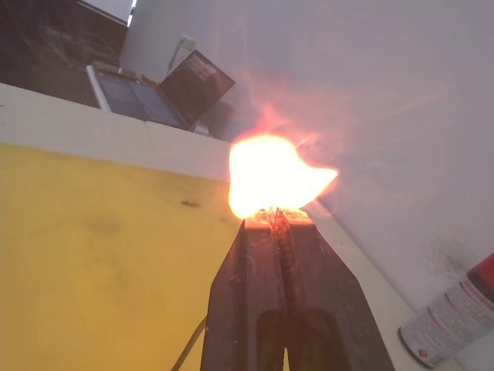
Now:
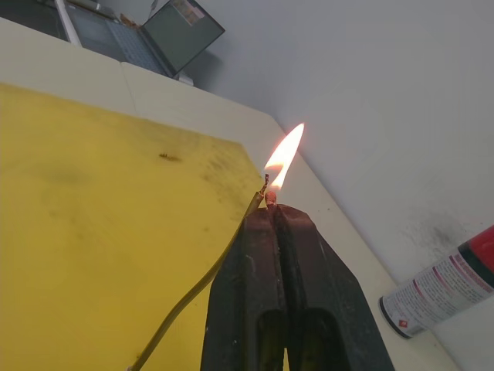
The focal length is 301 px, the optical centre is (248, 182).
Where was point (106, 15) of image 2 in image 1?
[129, 77]
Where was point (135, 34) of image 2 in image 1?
[155, 91]
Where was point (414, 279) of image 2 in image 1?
[428, 307]
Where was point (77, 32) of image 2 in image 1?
[105, 95]
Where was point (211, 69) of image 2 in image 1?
[224, 117]
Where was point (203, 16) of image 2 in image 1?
[215, 71]
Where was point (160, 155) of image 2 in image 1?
[182, 202]
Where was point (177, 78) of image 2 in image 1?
[194, 128]
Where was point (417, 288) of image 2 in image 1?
[433, 316]
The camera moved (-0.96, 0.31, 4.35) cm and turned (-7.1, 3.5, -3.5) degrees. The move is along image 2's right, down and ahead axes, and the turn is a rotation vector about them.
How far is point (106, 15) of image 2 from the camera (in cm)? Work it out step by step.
Same point in image 1: (129, 77)
Lens distortion: small
Corrected for the turn = (129, 77) rotated by (7.1, -3.5, 3.5) degrees = (108, 21)
Disparity in y = 21 - 15 = 6 px, too small to triangulate
Estimated depth ≈ 105.9 cm
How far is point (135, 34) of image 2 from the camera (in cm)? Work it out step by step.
Same point in image 1: (155, 91)
Lens distortion: small
Corrected for the turn = (155, 91) rotated by (7.1, -3.5, 3.5) degrees = (137, 39)
Disparity in y = 39 - 34 = 5 px, too small to triangulate
Estimated depth ≈ 107.6 cm
